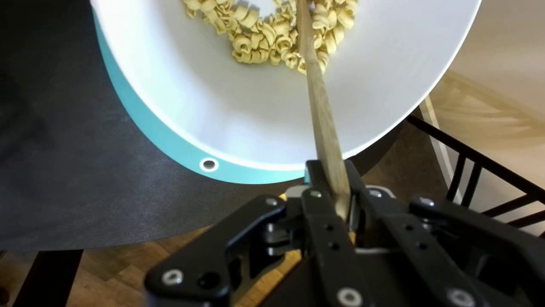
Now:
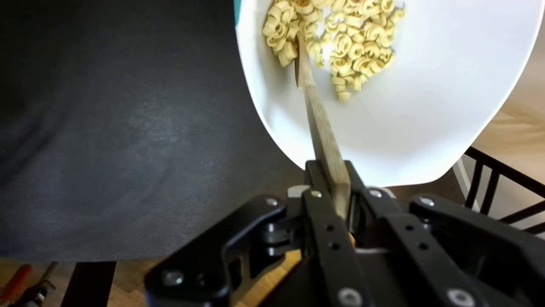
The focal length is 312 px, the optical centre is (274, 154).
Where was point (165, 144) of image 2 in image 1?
[116, 124]
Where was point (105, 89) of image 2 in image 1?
[43, 59]
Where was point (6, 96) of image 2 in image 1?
out of view
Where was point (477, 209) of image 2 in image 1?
[458, 201]
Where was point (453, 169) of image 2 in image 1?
[437, 160]
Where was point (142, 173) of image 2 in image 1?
[91, 155]
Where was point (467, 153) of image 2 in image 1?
[450, 145]
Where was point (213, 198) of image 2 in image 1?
[174, 185]
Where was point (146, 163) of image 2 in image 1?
[95, 145]
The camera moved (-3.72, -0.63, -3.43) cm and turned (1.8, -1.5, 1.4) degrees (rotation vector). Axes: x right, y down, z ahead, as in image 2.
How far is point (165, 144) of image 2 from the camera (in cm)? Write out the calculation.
Same point in image 1: (116, 124)
Lens distortion: small
Corrected for the turn = (116, 124) rotated by (-1.8, 1.5, -1.4) degrees = (126, 138)
Shift in x = 126 - 165 = -39 px
Pixels from centre = 126 - 274 = -148 px
Depth = (focal length * move right - pixels from centre * move ahead) / shift = (312 * (-3.72) - (-148) * (-3.43)) / (-39) = (-1160.64 - 507.64) / (-39) = -1668.28 / (-39) = 42.8 cm
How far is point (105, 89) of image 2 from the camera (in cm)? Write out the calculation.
Same point in image 1: (43, 59)
Lens distortion: small
Corrected for the turn = (43, 59) rotated by (-1.8, 1.5, -1.4) degrees = (55, 77)
Shift in x = 55 - 105 = -50 px
Pixels from centre = 55 - 274 = -219 px
Depth = (focal length * move right - pixels from centre * move ahead) / shift = (312 * (-3.72) - (-219) * (-3.43)) / (-50) = (-1160.64 - 751.17) / (-50) = -1911.81 / (-50) = 38.2 cm
